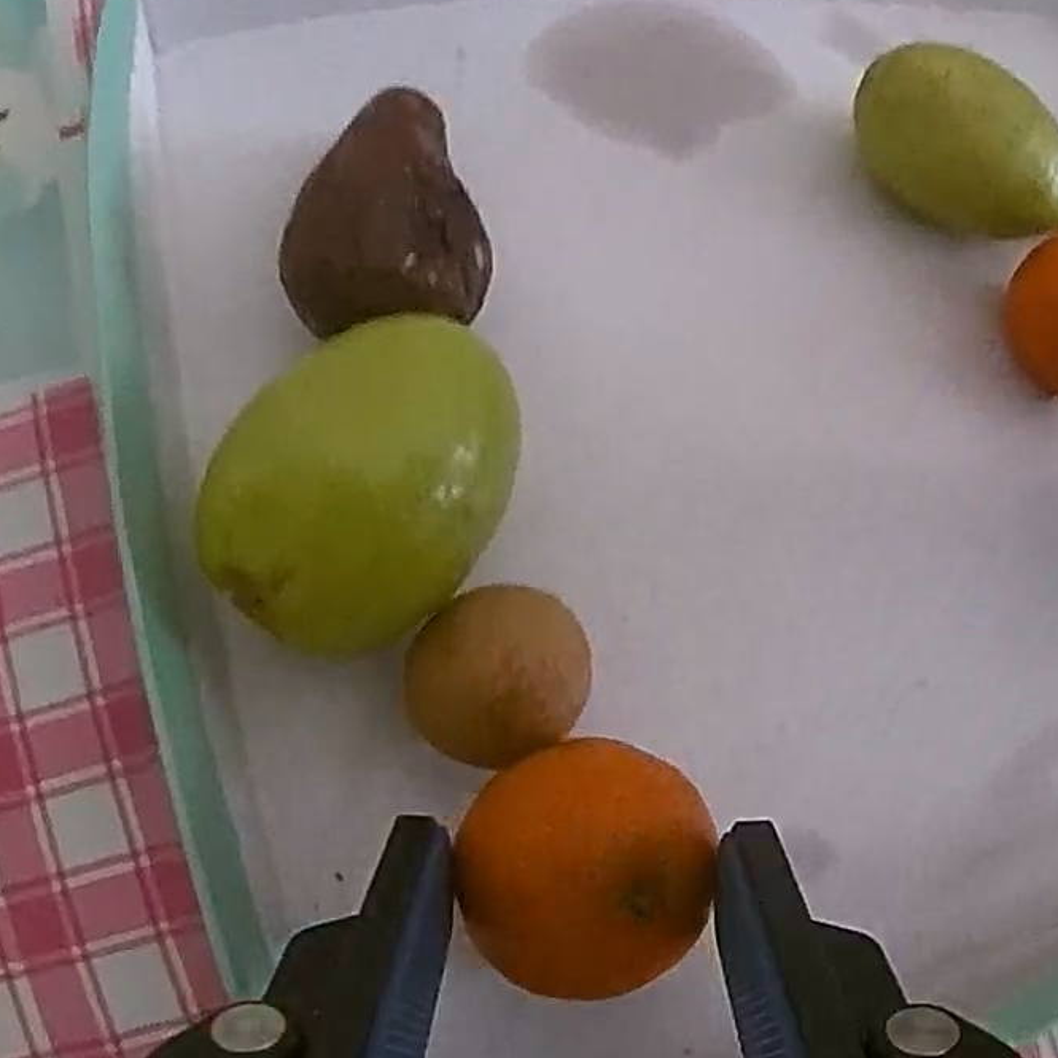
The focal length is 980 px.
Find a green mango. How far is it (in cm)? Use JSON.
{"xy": [360, 484], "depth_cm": 12.1}
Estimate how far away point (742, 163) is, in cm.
19.1
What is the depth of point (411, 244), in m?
0.14
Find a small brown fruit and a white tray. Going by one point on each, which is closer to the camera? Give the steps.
Small brown fruit: pixel (497, 672), depth ≈ 13.1 cm
White tray: pixel (872, 583), depth ≈ 17.0 cm
Comparison: 13.1 < 17.0
Closer to the camera: small brown fruit
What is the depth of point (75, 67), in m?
0.17
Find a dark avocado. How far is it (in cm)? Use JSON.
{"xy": [388, 217], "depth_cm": 13.9}
